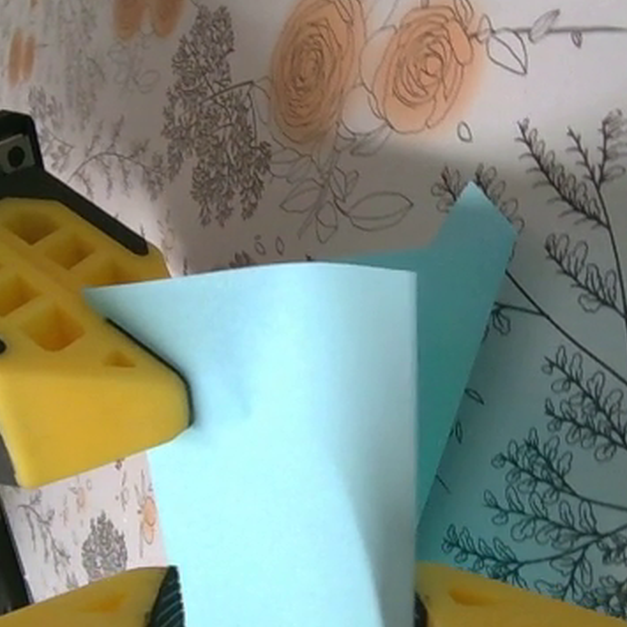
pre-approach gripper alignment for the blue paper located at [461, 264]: 3.1 centimeters to the right, then 3.2 centimeters up
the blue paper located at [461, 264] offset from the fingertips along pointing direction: 4.3 centimeters
